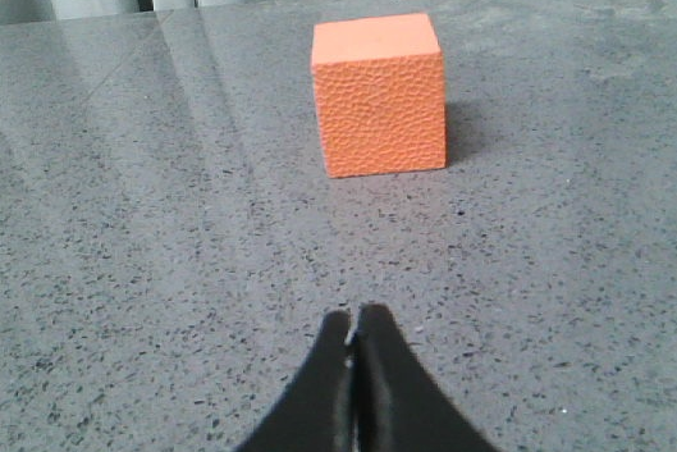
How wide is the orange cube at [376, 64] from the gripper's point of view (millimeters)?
59 millimeters.
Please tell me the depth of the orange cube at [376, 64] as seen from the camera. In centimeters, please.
28.5 centimeters.
